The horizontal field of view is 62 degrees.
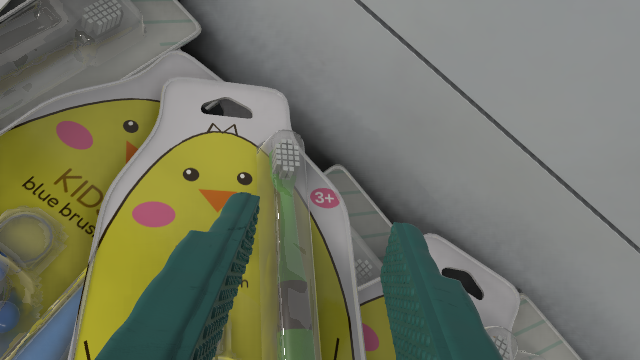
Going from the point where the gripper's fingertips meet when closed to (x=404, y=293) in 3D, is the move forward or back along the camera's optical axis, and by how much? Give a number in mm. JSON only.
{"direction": "back", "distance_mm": 46}

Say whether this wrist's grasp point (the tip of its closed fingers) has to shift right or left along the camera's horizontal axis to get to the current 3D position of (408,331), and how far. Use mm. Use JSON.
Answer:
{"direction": "right", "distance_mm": 24}

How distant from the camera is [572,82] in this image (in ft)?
0.712

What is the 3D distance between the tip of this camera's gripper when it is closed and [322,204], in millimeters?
48

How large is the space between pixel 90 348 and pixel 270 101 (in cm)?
14.3

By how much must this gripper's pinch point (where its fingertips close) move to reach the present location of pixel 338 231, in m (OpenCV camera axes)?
(0.008, 0.002, 0.042)

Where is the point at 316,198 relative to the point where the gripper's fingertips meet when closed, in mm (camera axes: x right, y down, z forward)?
(-2, -13, 47)

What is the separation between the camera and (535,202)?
266 mm

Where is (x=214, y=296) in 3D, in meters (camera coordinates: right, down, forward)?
(-0.025, 0.027, 0.125)

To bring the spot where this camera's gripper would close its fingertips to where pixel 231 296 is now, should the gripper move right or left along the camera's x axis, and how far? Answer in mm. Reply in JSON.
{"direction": "left", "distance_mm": 26}

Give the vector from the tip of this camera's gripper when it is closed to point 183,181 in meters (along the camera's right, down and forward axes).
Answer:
(-0.062, -0.021, 0.031)

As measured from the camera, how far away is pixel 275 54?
0.303 metres

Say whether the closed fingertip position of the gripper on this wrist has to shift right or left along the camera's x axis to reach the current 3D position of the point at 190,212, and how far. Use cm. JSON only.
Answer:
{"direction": "left", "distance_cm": 5.7}

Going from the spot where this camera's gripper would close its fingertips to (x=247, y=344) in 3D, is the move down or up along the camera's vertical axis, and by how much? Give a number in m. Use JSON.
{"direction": "down", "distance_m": 0.043}

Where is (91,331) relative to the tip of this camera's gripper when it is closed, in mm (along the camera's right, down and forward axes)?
(-85, 34, -11)

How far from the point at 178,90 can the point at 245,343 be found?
5.01 inches

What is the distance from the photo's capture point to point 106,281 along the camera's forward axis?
8.15 inches

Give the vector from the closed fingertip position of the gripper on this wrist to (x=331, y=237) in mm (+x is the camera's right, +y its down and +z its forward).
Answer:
(5, 4, 39)

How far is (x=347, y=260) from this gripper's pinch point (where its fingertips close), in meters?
0.040

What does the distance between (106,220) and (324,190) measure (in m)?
0.099
